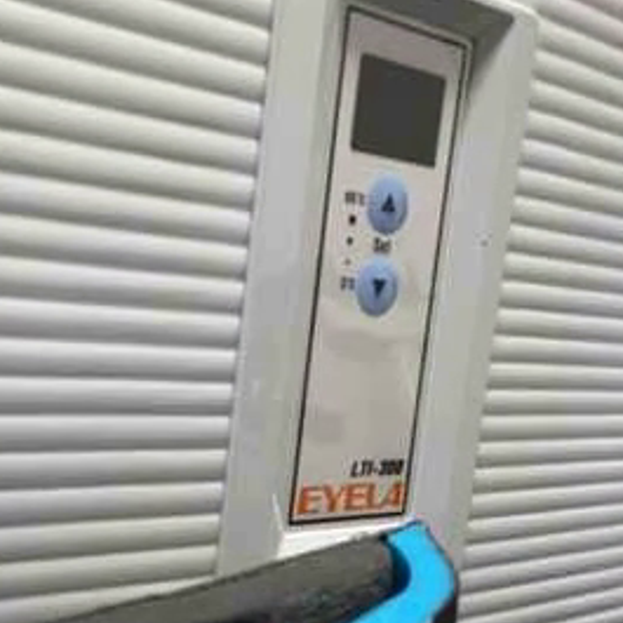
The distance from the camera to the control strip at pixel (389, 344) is 25 centimeters.
